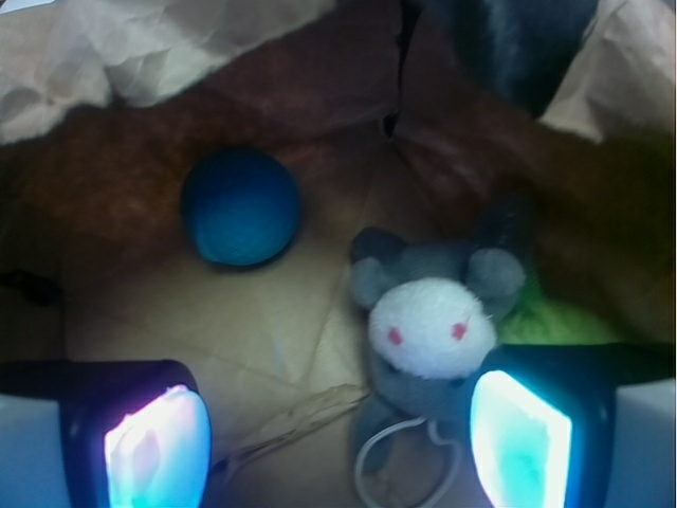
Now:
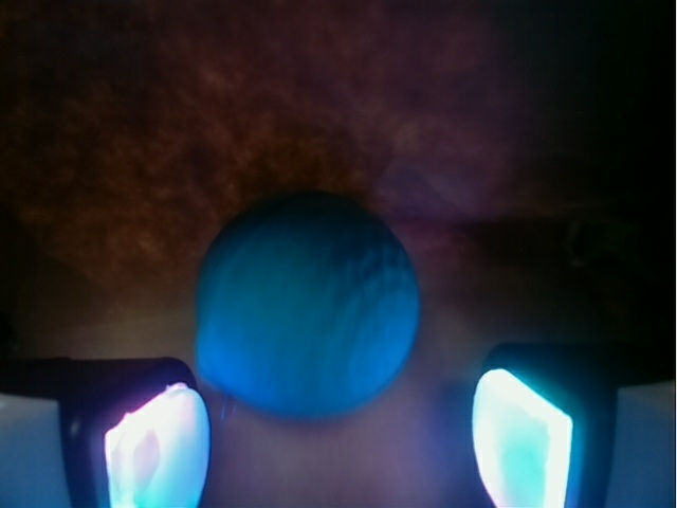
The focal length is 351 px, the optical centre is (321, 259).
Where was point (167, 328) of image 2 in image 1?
[164, 251]
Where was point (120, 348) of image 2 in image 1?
[141, 272]
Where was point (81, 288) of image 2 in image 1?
[102, 247]
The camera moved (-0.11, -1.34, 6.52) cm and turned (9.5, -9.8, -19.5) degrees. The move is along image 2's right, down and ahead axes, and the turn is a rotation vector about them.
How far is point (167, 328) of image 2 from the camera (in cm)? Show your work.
Match in image 1: (164, 251)
Lens distortion: small
Corrected for the turn = (164, 251) rotated by (-9.5, 9.8, 19.5) degrees = (232, 268)
Shift in x = 232 - 167 = 65 px
Pixels from centre = 232 - 321 = -89 px
Depth = (focal length * move right - pixels from centre * move ahead) / shift = (351 * (-0.11) - (-89) * 6.52) / 65 = (-38.61 - (-580.28)) / 65 = 541.67 / 65 = 8.3 cm
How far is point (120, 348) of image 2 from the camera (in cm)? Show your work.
Match in image 1: (141, 272)
Lens distortion: too large to triangulate
Depth by eye: about 8.3 cm
